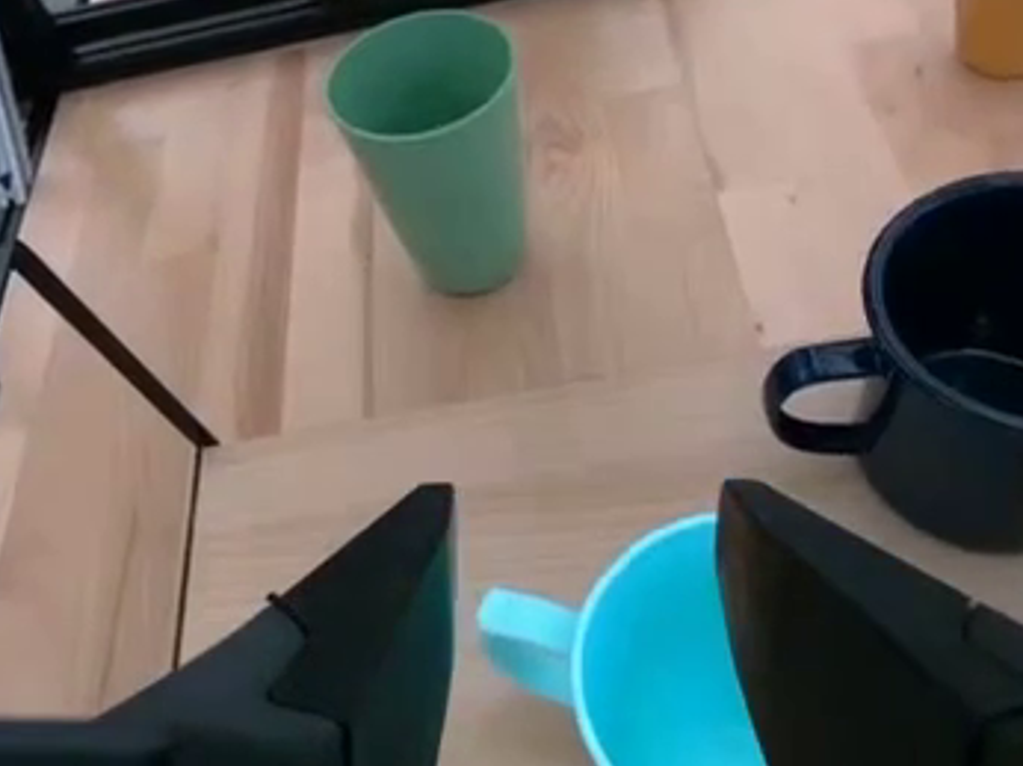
<question>Next, the distance between the blue mug @ (622, 658) and the cup @ (424, 102).</question>
<answer>That's roughly 28.8 centimeters.</answer>
<question>The blue mug is how far from the camera?</question>
<answer>26.9 centimeters or so.</answer>
<question>How long is the cup @ (424, 102), as best you can tell?</question>
<answer>It's 13.2 centimeters long.</answer>
<question>What's the grasp width for the cup @ (424, 102)?</question>
<answer>It's about 7.2 centimeters across.</answer>
<question>Need depth of the cup @ (424, 102) from the camera.</question>
<answer>45.7 centimeters, roughly.</answer>
